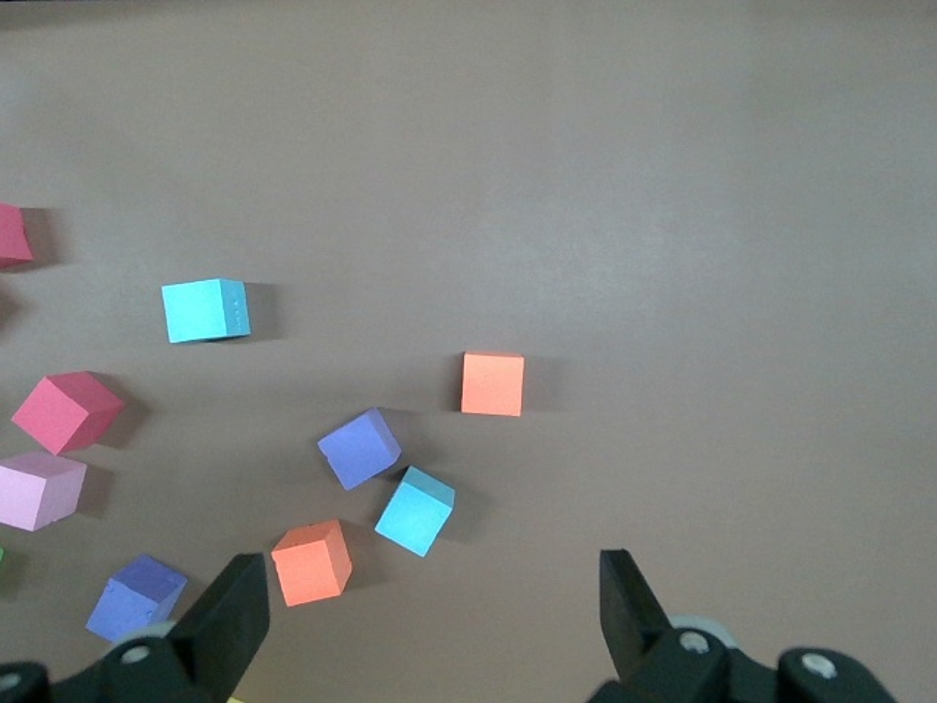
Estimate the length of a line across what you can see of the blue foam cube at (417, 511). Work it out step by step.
Physical size ≈ 5.9 cm
Opposite edges: (393, 498), (443, 526)
Size in pixels = √((443 - 393)² + (526 - 498)²) = 57 px
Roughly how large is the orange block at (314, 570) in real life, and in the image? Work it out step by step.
Physical size ≈ 7.7 cm
Opposite edges: (303, 528), (322, 598)
Size in pixels = √((322 - 303)² + (598 - 528)²) = 73 px
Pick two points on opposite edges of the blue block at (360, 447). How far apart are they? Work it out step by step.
Physical size ≈ 5.8 cm
Opposite edges: (346, 425), (376, 474)
Size in pixels = √((376 - 346)² + (474 - 425)²) = 57 px
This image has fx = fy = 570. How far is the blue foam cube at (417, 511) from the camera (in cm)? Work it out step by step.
Depth = focal length × physical size / size in pixels = 570 × 5.9 / 57 = 59.0 cm
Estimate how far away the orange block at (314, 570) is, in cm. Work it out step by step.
Depth = focal length × physical size / size in pixels = 570 × 7.7 / 73 = 60.1 cm
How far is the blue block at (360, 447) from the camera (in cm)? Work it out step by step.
Depth = focal length × physical size / size in pixels = 570 × 5.8 / 57 = 58.0 cm
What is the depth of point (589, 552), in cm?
63.6
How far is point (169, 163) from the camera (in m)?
0.62
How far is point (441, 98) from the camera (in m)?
0.61
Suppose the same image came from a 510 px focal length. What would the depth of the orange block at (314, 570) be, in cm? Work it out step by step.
Depth = focal length × physical size / size in pixels = 510 × 7.7 / 73 = 53.8 cm
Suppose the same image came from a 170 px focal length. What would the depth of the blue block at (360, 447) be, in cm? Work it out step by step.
Depth = focal length × physical size / size in pixels = 170 × 5.8 / 57 = 17.3 cm
